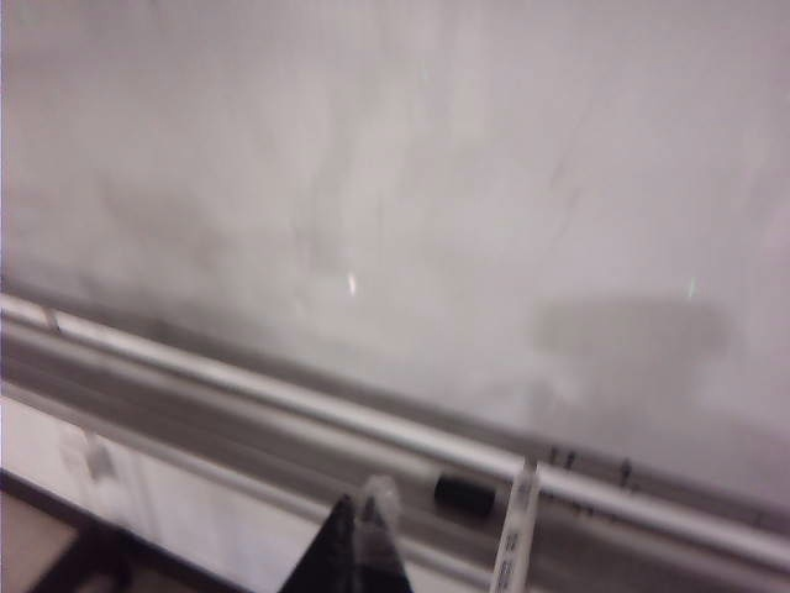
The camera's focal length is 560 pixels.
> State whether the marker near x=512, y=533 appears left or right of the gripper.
Right
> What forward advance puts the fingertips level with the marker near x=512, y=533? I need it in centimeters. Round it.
13 cm
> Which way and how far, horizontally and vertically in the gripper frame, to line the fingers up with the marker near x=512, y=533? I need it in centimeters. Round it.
Right: 7 cm, down: 19 cm
